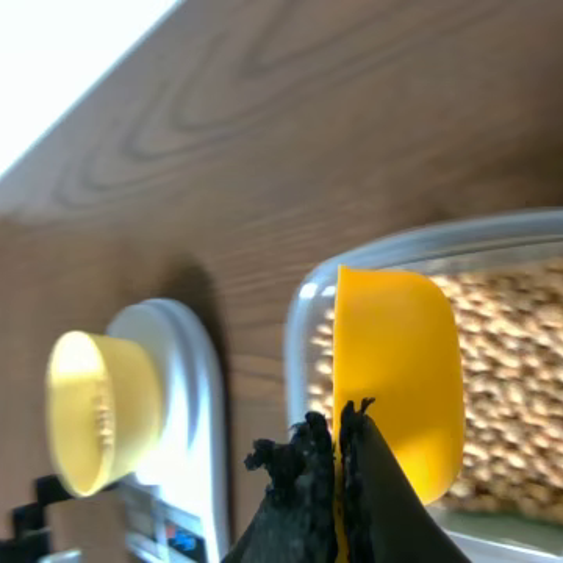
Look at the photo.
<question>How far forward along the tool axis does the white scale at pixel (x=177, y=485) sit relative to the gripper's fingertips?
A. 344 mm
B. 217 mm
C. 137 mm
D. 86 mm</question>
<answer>B</answer>
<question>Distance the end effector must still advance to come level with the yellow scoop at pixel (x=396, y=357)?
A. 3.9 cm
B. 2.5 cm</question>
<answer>B</answer>
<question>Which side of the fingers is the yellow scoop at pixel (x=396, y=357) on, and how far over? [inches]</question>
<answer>Right by 0.7 in.</answer>
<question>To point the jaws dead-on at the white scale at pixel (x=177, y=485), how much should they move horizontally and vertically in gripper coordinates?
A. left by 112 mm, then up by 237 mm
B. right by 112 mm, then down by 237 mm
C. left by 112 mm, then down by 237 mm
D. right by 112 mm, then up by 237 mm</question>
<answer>C</answer>
